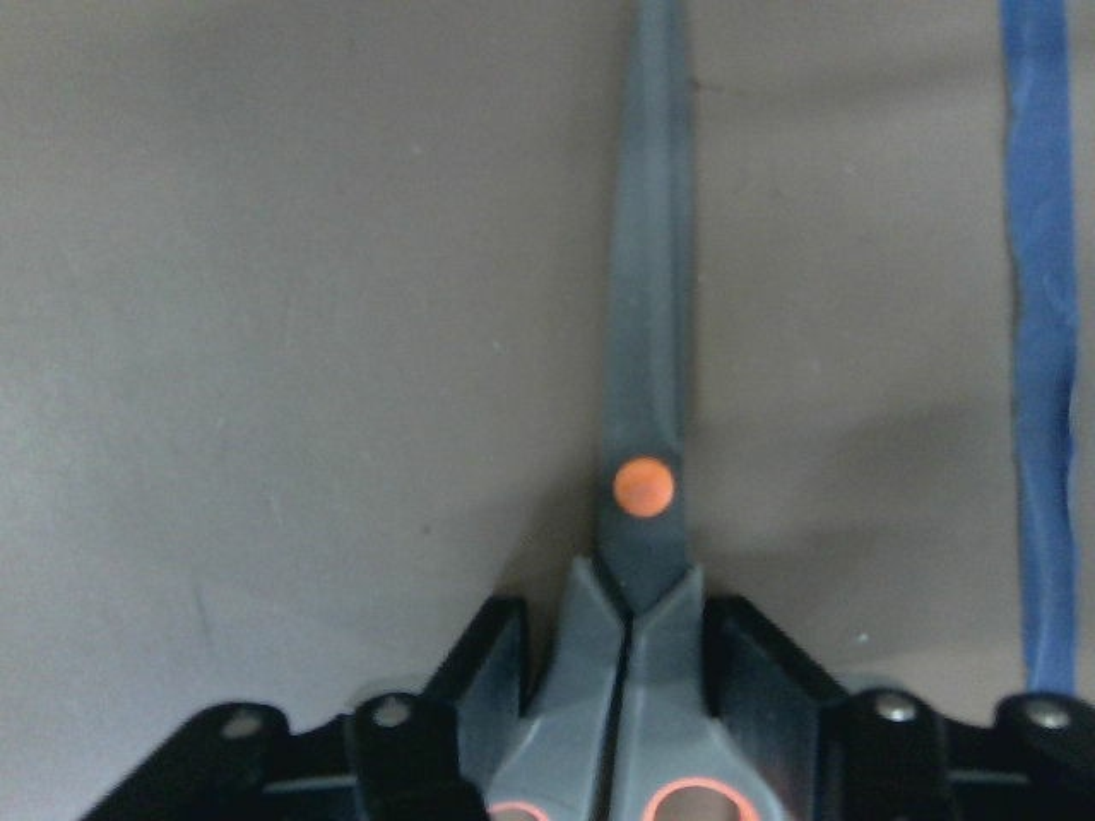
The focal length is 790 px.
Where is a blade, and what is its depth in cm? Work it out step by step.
Position in the image: (640, 551)
Opposite edges: (610, 305), (688, 306)
Span in pixels = √((688 - 610)² + (306 - 305)²) = 78 px
Actual span ≈ 1.3 cm
Depth = focal length × actual span / span in pixels = 790 × 1.3 / 78 = 13.2 cm
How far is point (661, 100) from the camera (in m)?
0.13
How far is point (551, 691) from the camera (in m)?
0.14
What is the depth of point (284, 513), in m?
0.14
